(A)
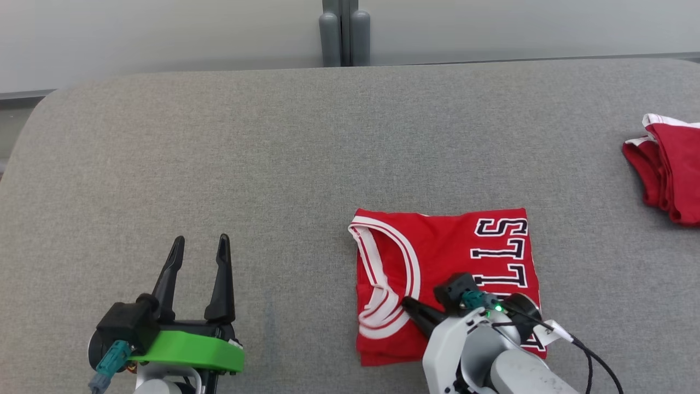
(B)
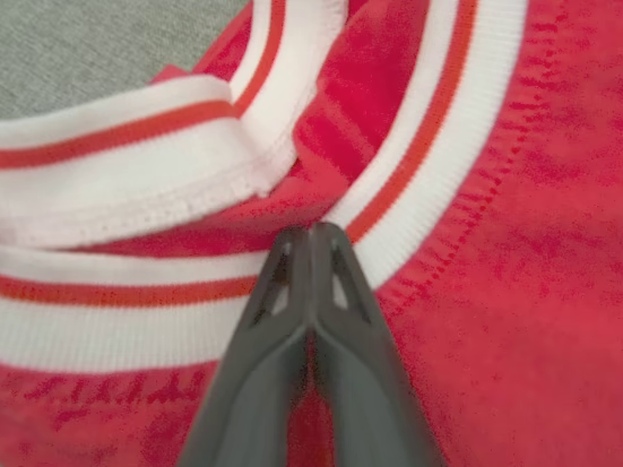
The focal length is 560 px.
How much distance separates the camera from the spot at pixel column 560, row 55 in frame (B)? 9.1 centimetres
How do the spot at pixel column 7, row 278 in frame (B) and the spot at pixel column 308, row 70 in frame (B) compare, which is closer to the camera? The spot at pixel column 7, row 278 in frame (B)
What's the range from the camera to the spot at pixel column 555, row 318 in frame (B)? 8.9 centimetres
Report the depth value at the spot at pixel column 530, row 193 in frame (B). 9.2 centimetres
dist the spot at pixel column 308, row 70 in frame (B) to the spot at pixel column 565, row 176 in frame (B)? 5.6 centimetres
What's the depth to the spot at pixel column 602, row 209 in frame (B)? 8.9 centimetres
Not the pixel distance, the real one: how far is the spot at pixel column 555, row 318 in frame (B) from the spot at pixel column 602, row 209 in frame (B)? 1.8 centimetres
